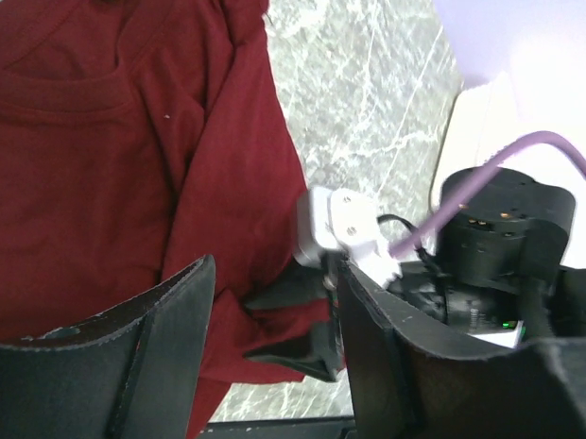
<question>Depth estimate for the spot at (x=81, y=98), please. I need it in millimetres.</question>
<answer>227mm</answer>
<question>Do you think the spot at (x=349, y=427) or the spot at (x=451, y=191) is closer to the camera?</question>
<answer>The spot at (x=451, y=191)</answer>
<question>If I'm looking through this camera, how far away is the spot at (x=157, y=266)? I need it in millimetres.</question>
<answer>276mm</answer>
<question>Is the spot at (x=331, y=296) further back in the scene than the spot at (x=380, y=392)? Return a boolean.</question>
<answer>True</answer>
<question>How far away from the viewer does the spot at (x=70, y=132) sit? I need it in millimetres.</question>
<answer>224mm</answer>
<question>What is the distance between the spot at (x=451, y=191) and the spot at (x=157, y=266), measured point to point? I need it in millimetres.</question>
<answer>210mm</answer>
